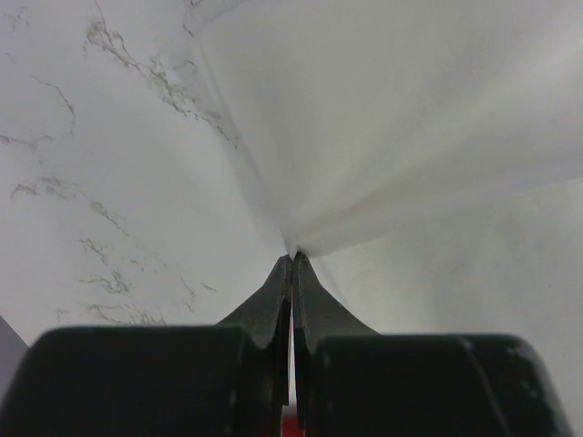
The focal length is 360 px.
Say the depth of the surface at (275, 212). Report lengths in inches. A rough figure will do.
Around 7 inches.
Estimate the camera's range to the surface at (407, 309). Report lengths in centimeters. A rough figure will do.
17 centimeters from the camera.
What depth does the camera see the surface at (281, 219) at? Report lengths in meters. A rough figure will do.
I'd estimate 0.17 meters.
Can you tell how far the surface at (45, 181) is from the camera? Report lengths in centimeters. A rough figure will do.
I'd estimate 19 centimeters.
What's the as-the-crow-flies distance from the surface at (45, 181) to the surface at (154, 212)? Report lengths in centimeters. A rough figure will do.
Looks like 7 centimeters.
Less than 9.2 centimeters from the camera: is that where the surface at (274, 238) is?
no
